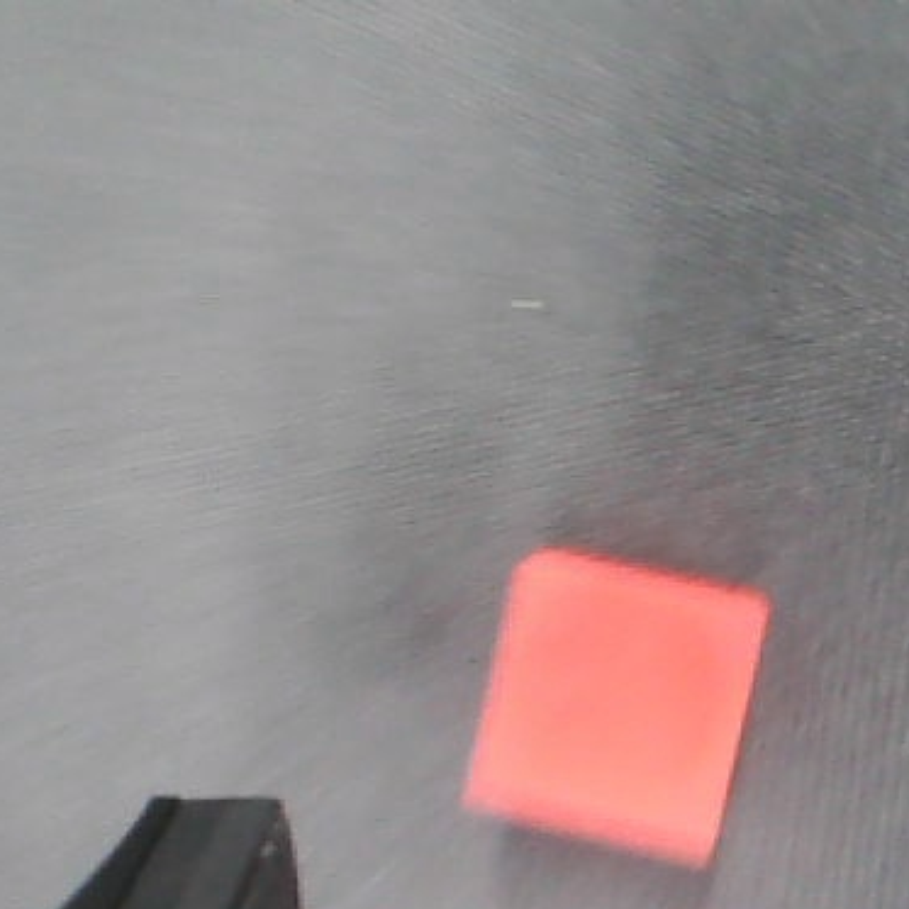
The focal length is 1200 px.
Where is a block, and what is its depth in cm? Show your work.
Position in the image: (615, 705)
Opposite edges: (490, 676), (742, 733)
Size in pixels = sqrt((742 - 490)^2 + (733 - 676)^2) = 258 px
True size: about 3.5 cm
Depth = focal length * true size / size in pixels = 1200 * 3.5 / 258 = 16.3 cm
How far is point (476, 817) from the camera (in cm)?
19.0
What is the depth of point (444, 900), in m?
0.191
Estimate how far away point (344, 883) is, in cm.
19.2
